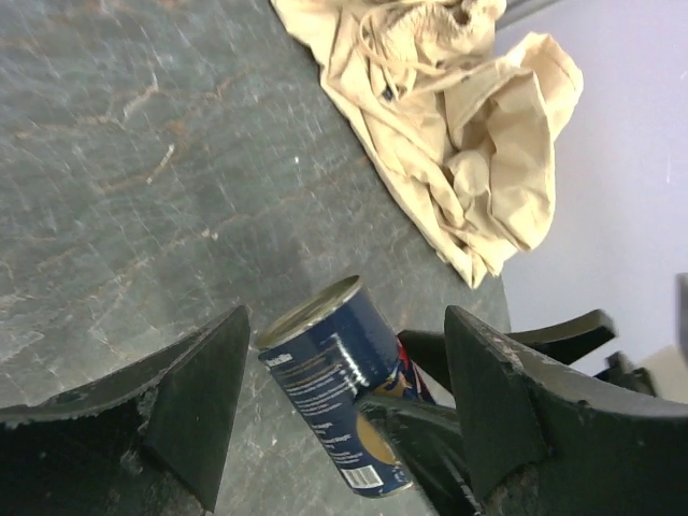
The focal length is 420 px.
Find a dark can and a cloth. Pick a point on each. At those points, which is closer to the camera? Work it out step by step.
Dark can: pixel (333, 352), depth ≈ 21.3 cm
Cloth: pixel (457, 124), depth ≈ 47.0 cm
Comparison: 21.3 < 47.0
Answer: dark can
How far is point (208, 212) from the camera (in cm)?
29.4
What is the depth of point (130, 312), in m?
0.25
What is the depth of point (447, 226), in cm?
49.9
